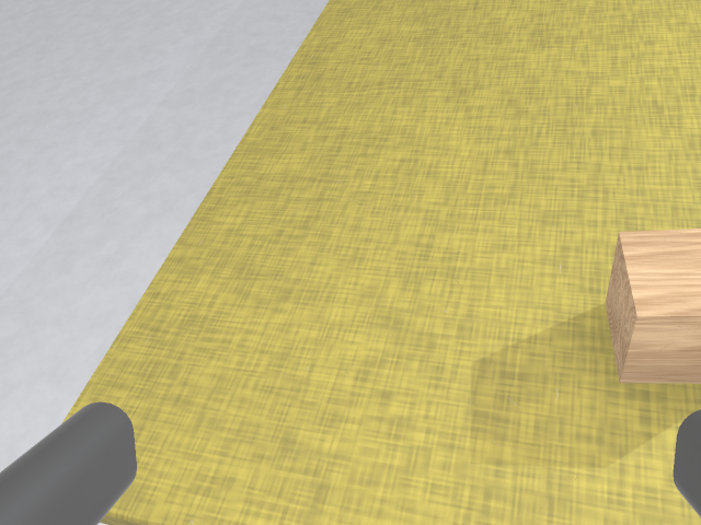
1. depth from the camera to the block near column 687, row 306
about 247 mm
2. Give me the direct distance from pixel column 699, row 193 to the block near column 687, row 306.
about 158 mm
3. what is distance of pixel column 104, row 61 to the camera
about 2488 mm
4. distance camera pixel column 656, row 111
about 428 mm
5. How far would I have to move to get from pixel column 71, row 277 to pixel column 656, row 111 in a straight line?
about 1557 mm
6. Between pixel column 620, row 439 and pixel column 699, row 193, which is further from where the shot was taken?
pixel column 699, row 193
